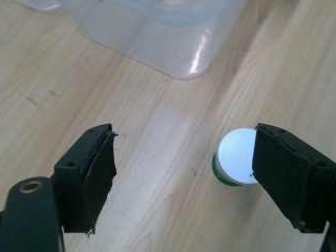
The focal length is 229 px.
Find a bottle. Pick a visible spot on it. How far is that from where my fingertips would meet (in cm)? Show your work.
Where the fingertips would meet: at (179, 141), depth ≈ 11.4 cm
Bottle: at (235, 157), depth ≈ 16.2 cm
Ahead = object depth - fingertip depth = 16.2 - 11.4 = 4.8 cm
Right of the fingertips ≈ 4.4 cm
Down from the fingertips ≈ 1.5 cm
Total distance = √(ahead² + right² + down²) = √(4.8² + 4.4² + 1.5²) = 6.7 cm
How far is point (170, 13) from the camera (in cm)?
15.4
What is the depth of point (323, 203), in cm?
7.1
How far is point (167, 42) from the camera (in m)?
0.190
